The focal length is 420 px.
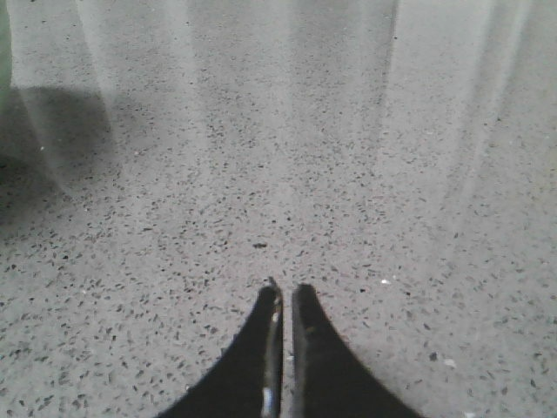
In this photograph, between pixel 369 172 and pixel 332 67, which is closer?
pixel 369 172

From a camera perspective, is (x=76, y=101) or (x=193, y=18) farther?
(x=193, y=18)

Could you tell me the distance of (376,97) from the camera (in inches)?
12.51

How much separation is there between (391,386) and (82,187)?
18.1 cm

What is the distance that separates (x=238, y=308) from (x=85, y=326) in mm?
56

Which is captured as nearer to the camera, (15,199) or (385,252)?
(385,252)

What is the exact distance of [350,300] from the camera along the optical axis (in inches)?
6.52

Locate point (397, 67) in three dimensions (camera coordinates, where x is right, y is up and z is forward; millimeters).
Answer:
(99, 113, 367)

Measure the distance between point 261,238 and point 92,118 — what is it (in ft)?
0.56

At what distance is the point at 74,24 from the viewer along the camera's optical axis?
1.558ft

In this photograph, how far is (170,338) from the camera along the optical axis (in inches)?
6.01

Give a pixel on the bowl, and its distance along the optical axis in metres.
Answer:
(4, 43), 0.215 metres

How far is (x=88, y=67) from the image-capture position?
0.37 metres

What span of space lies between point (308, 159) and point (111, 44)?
0.923ft

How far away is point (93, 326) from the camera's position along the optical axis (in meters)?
0.16

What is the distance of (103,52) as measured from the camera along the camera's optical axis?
0.40m

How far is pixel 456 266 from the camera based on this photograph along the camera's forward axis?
180 mm

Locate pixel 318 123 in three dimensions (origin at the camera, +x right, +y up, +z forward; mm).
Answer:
(25, 51, 285)
